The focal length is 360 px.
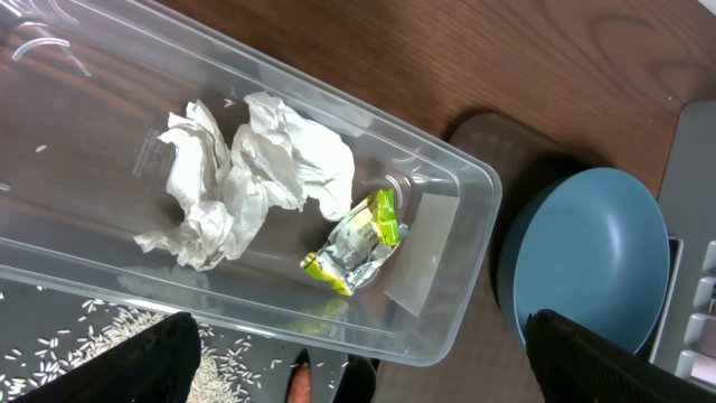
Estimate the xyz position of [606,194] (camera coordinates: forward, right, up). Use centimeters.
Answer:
(36.2, 24.7, 0.8)

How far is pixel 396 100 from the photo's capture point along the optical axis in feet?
1.01

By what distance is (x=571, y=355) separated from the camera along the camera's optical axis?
7.4cm

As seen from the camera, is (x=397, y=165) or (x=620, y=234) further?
(x=620, y=234)

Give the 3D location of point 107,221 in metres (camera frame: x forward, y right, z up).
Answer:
(0.242, -0.170, -0.013)

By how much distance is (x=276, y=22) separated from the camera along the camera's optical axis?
0.27m

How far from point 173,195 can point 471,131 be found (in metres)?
0.25

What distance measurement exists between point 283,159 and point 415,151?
0.09m

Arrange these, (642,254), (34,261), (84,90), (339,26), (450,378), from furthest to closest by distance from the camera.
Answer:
(642,254), (450,378), (339,26), (84,90), (34,261)

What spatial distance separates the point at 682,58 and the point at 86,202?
62.2 cm

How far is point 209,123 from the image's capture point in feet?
0.73

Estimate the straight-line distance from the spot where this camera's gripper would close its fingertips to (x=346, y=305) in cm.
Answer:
20.1

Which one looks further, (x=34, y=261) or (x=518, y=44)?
(x=518, y=44)

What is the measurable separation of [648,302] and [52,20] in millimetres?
552

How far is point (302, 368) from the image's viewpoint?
0.28 meters

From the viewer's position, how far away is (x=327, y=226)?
292mm

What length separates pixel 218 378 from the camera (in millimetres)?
270

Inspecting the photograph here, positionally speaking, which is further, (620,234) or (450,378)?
(620,234)

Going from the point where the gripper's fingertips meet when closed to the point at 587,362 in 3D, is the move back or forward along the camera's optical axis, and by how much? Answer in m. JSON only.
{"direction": "back", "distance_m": 0.026}

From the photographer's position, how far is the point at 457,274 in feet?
0.79

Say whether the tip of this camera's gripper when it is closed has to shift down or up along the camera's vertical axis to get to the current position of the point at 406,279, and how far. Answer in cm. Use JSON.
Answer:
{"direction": "down", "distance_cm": 2.6}

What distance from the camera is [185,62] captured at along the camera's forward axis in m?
0.25

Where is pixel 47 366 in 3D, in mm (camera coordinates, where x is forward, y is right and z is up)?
(233, -203, -106)

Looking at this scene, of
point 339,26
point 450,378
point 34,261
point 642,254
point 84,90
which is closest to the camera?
point 34,261

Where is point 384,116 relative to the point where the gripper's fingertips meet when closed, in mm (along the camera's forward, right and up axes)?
(111, 14, 82)

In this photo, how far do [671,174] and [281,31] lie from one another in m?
0.46

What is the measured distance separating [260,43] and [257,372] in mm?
250
